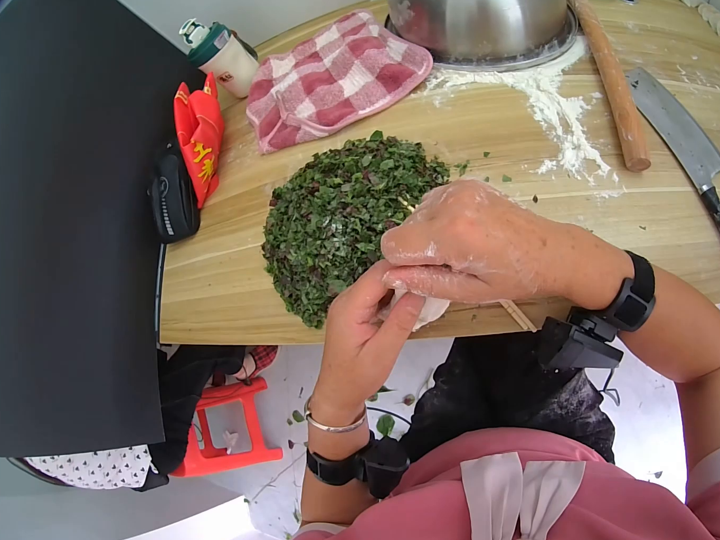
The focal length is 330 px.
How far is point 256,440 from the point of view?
42.61 inches

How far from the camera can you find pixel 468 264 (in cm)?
17.5

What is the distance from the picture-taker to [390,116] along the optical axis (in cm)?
37.3

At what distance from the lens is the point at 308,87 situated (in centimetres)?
41.3

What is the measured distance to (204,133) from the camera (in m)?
0.389

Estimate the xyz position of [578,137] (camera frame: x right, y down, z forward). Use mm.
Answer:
(225, -146, 267)

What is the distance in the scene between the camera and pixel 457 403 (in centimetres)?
42.7

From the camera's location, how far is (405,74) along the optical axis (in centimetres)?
36.0

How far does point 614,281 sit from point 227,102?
0.656 m

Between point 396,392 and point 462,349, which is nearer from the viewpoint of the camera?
point 462,349

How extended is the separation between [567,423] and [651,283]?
0.265 m

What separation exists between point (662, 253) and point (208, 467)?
3.921 feet

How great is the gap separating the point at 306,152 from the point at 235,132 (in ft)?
0.619

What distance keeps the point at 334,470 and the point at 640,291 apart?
11.81 inches

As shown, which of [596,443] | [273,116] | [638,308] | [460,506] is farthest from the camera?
[273,116]

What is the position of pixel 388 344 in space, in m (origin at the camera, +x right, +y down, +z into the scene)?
(0.019, 0.052, 0.224)

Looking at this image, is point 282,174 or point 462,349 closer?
point 282,174

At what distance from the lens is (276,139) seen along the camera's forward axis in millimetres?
428

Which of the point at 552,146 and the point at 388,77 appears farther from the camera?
the point at 388,77

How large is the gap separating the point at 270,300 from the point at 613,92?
0.470 meters

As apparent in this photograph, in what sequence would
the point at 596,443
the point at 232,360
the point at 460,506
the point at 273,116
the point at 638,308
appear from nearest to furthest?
the point at 638,308
the point at 460,506
the point at 596,443
the point at 273,116
the point at 232,360

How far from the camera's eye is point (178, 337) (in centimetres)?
46.1

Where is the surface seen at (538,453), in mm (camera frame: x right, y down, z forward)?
(196, 209, 285)
